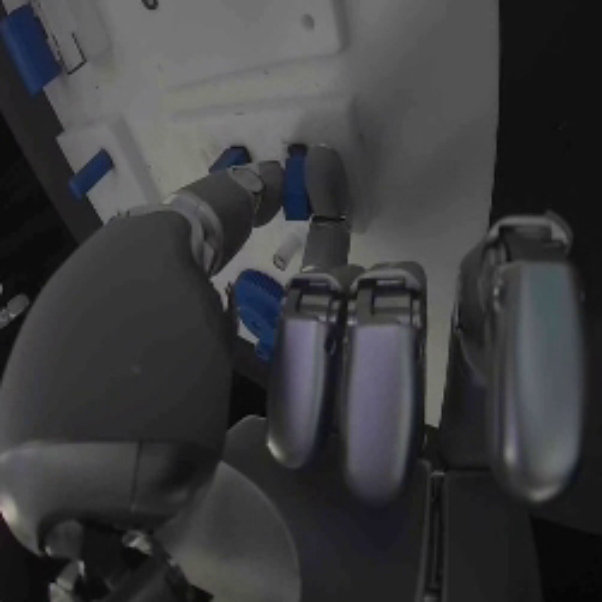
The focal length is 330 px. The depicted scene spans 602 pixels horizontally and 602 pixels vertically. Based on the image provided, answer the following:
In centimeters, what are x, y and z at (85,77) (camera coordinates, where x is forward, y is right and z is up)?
(18.4, -16.3, 13.2)

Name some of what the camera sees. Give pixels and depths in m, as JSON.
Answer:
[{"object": "small blue peg", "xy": [293, 178], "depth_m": 0.122}]

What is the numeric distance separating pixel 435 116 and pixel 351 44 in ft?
0.114

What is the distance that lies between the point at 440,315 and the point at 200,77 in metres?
0.149

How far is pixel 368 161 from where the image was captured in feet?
0.406

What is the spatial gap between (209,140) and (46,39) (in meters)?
0.178

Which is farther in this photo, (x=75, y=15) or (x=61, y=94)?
(x=61, y=94)

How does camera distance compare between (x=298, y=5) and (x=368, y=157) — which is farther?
(x=368, y=157)

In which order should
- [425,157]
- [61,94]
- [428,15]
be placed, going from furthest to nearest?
[61,94]
[425,157]
[428,15]

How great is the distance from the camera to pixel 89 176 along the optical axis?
0.667 feet

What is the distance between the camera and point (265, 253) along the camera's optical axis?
0.203 meters

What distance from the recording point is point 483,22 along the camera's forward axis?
7.0 centimetres

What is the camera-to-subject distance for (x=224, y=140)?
0.479 feet

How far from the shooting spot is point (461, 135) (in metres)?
0.097

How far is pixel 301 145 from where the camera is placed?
4.90 inches

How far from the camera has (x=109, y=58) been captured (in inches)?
6.23

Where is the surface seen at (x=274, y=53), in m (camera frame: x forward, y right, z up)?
(0.102, -0.008, 0.071)

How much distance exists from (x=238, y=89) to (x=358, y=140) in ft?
0.192
